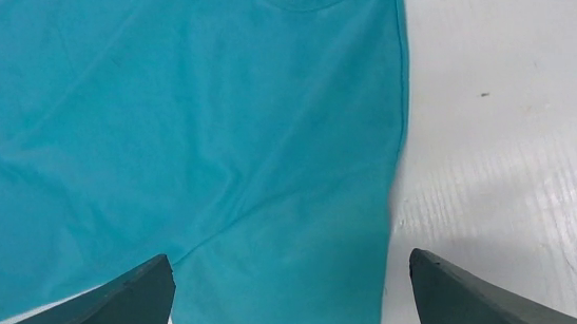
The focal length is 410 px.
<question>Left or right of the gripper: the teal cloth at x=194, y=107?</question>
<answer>left</answer>
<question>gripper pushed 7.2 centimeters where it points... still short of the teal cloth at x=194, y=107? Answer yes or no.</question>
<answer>yes</answer>
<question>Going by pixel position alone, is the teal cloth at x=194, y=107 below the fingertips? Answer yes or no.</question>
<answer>no</answer>
